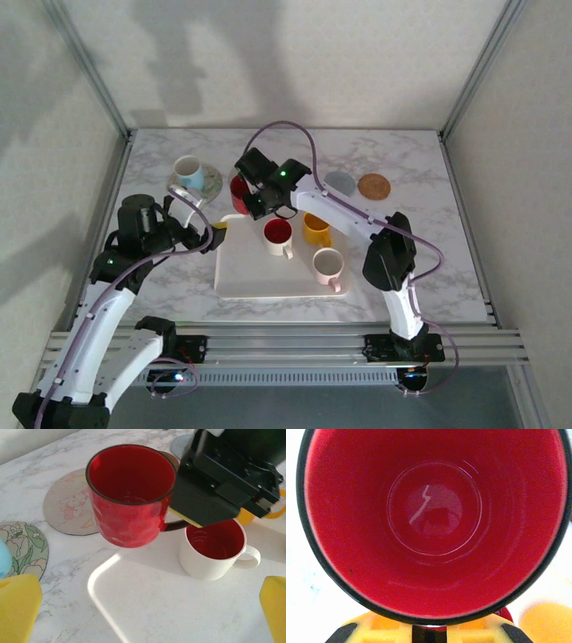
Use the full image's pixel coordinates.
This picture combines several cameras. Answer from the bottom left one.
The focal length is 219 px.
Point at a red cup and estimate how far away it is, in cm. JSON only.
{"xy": [132, 492], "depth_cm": 28.6}
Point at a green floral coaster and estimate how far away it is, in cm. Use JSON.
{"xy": [26, 548], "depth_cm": 38.3}
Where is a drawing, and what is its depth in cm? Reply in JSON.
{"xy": [71, 500], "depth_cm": 44.5}
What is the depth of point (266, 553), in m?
0.369
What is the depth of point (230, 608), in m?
0.319
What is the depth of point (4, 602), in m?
0.074
